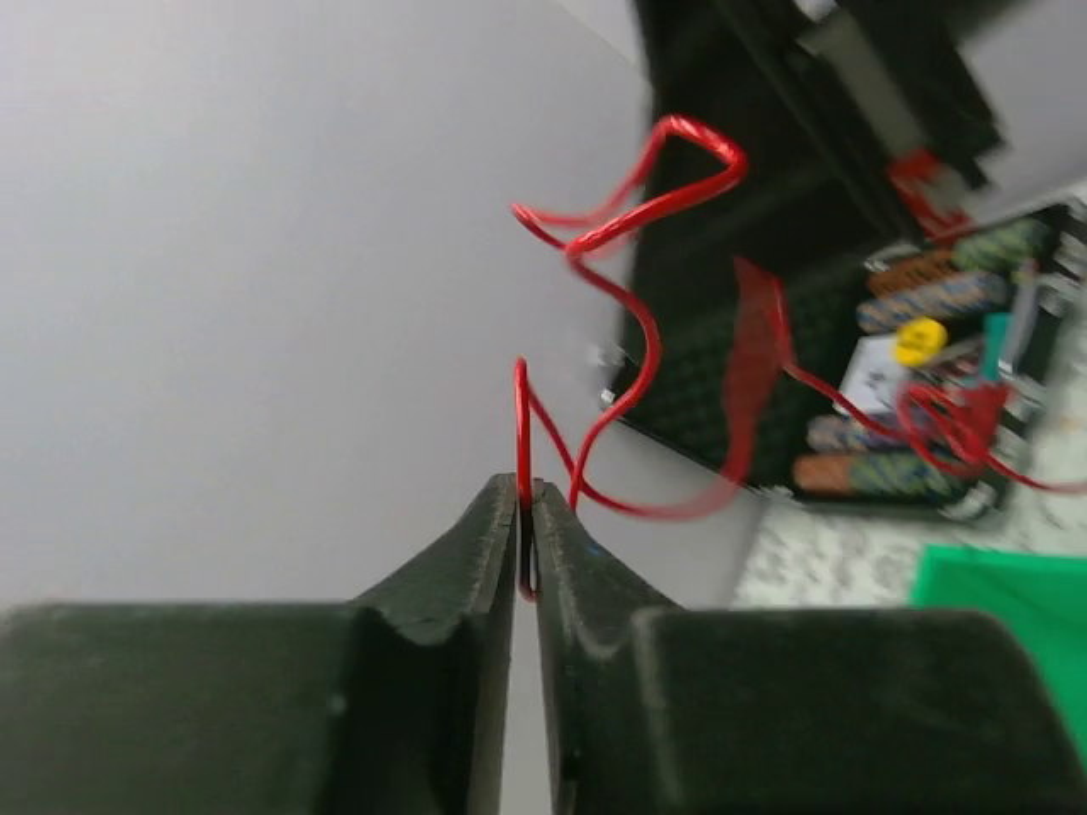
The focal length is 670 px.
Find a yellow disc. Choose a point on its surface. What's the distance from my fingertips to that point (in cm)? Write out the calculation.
Where the fingertips would meet: at (523, 494), depth ≈ 14.9 cm
Yellow disc: at (923, 335), depth ≈ 62.5 cm
Ahead = object depth - fingertip depth = 62.5 - 14.9 = 47.6 cm
Right of the fingertips ≈ 37.4 cm
Down from the fingertips ≈ -9.2 cm
Distance = √(ahead² + right² + down²) = √(47.6² + 37.4² + (-9.2)²) = 61.2 cm
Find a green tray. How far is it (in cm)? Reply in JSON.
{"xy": [1036, 593], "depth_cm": 40.3}
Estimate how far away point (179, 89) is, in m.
0.604
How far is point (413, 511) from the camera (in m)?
0.622
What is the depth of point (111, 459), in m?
0.547
